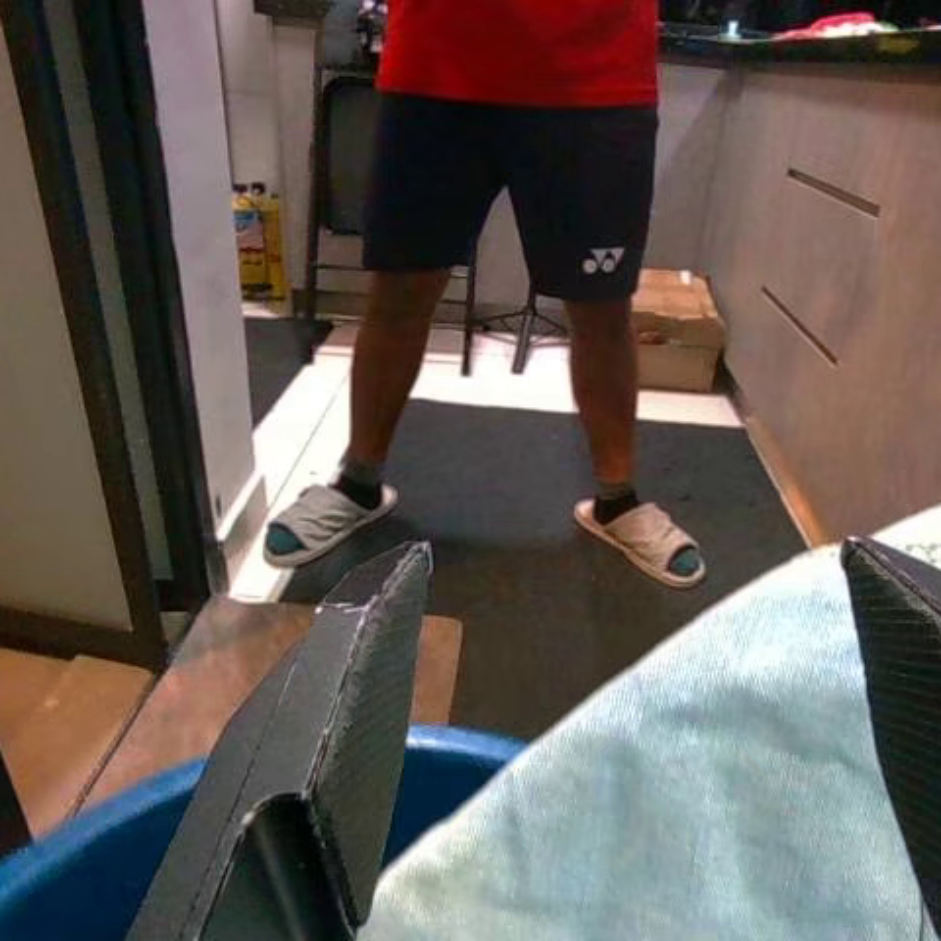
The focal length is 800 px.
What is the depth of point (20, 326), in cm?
87.5
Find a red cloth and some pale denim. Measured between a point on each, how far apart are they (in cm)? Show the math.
Red cloth: at (549, 53), depth ≈ 98.4 cm
Pale denim: at (706, 802), depth ≈ 19.6 cm
Offset in the image plane ≈ 59.2 cm
Depth offset = 98.4 - 19.6 = 78.8 cm
Distance = √(offset in the image plane² + depth offset²) = √(59.2² + 78.8²) = 98.6 cm
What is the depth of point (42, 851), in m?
0.26
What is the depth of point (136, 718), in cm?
97.3
